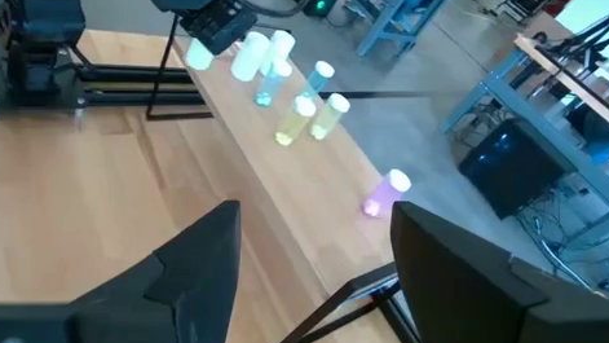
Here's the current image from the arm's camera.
Estimate depth: the small bottle at pixel [303, 111]. 18.7 in.
